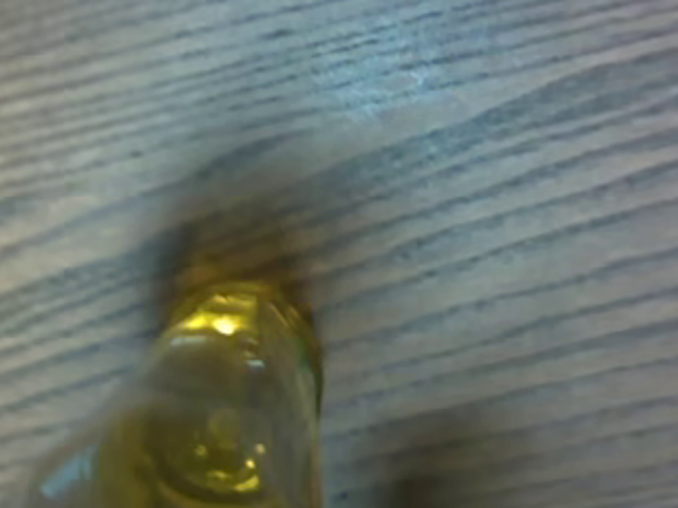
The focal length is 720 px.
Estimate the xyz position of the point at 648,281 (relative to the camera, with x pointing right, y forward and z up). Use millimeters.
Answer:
(77, 200, -8)

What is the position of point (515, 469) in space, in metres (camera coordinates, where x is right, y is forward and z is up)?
(0.047, 0.203, -0.059)

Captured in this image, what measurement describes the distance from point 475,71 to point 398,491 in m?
0.113

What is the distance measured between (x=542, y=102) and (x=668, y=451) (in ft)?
0.319

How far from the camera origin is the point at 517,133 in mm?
195

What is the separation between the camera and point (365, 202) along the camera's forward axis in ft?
0.639

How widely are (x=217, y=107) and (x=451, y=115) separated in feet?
0.197

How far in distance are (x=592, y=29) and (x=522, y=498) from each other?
0.122 m

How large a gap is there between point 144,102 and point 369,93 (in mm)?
59

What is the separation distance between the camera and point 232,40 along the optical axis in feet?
0.622

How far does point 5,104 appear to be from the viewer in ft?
0.616

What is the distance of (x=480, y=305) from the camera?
19.8cm

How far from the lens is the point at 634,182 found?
19.7cm

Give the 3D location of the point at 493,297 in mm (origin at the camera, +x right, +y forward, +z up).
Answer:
(39, 198, -12)

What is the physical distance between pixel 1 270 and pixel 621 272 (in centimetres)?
16.7

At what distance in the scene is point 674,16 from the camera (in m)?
0.194

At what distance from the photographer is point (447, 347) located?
199 millimetres

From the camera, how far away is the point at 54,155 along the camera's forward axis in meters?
0.190
